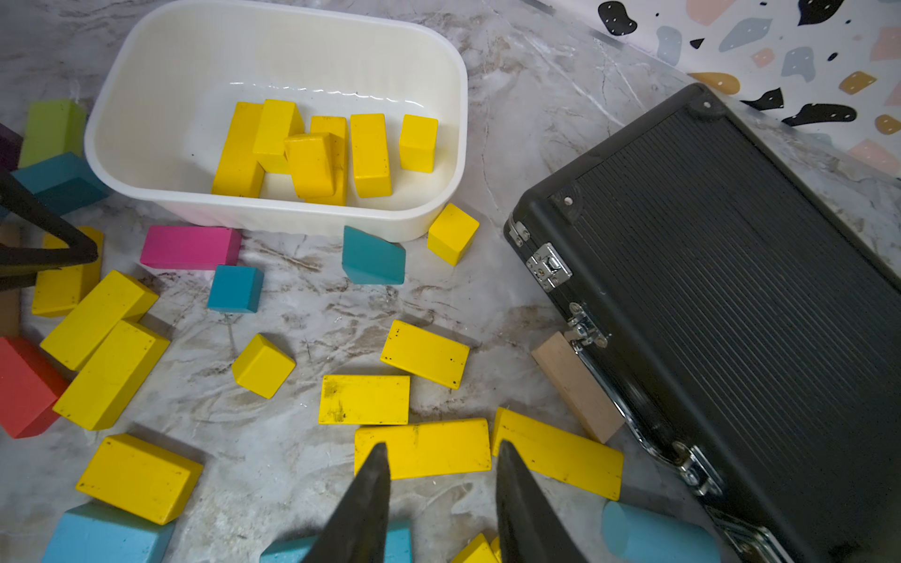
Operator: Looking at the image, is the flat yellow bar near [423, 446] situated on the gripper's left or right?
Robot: Confirmed: left.
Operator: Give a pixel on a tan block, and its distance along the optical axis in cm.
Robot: [575, 385], 23.3 cm
